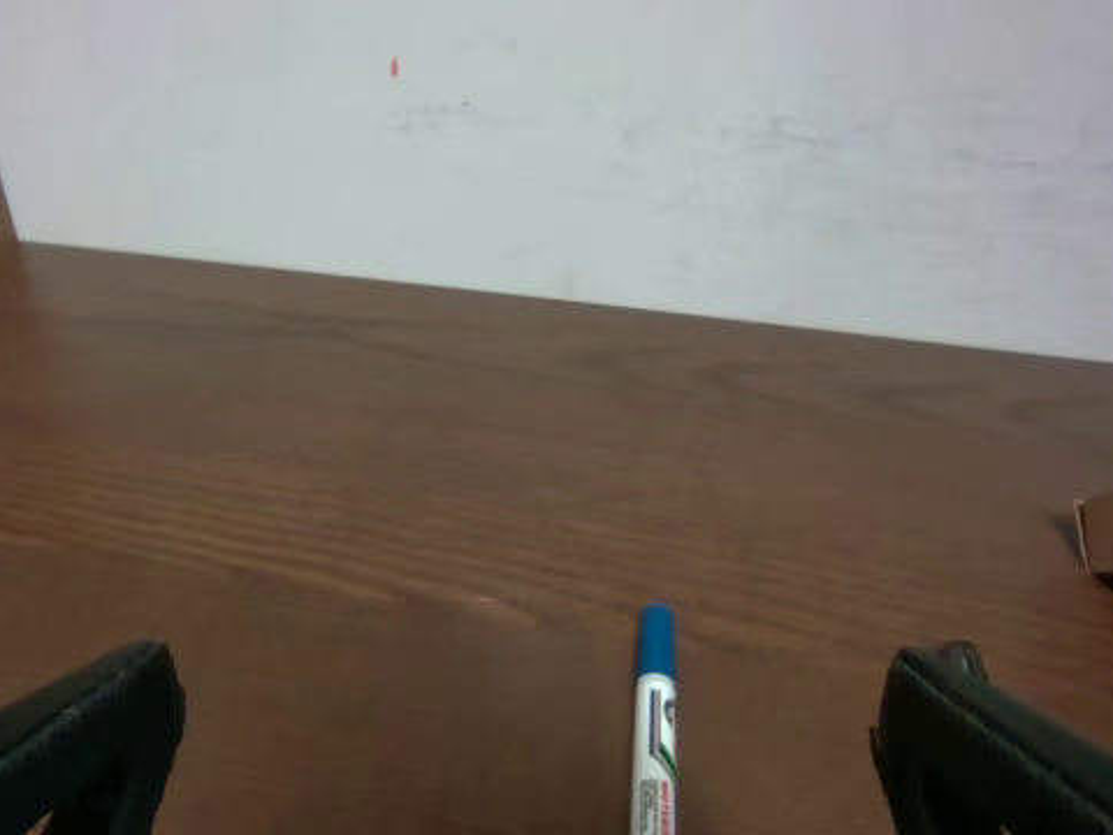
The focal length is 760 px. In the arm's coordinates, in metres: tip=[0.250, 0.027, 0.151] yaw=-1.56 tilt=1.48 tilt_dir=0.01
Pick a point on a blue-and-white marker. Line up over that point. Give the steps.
Blue-and-white marker: at (652, 773)
Spot straight below the gripper: below the picture
Gap right in the picture ≈ 0.052 m
Gap up in the picture ≈ 0.087 m
Picture right, in the arm's axes = (cos(yaw), sin(yaw)) = (cos(-1.56), sin(-1.56)) = (0.011, -1.000)
Picture up, in the arm's axes = (-sin(yaw), cos(yaw)) = (1.000, 0.011)
Move = gap right × picture right + gap up × picture up = 0.052 × (0.011, -1.000) + 0.087 × (1.000, 0.011) = (0.088, -0.051) m
New position = tip + move = (0.250, 0.027) + (0.088, -0.051) = (0.338, -0.024) m
Distance to move = √(0.088² + (-0.051)²) = 0.102 m
Already lined up (within 0.02 m)? 0.102 ≥ 0.02, so no
